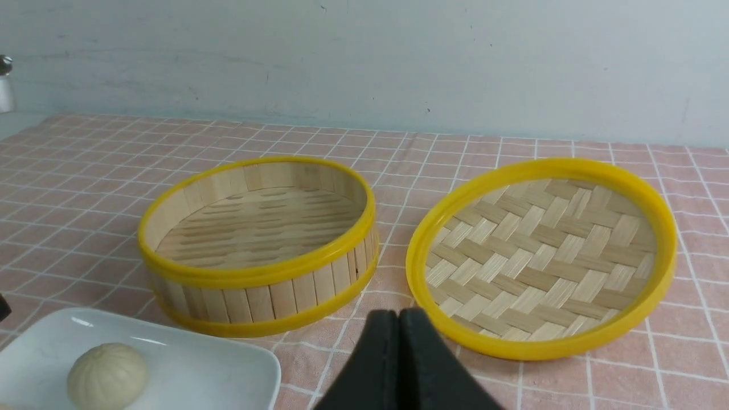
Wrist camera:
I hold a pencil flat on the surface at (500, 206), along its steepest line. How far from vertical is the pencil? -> Around 63°
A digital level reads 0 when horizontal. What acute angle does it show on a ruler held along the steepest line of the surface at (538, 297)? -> Around 15°
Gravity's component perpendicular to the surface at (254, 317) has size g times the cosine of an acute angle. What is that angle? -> Around 83°
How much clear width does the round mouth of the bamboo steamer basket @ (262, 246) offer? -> Around 21.2 cm
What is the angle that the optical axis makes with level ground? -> Around 30°
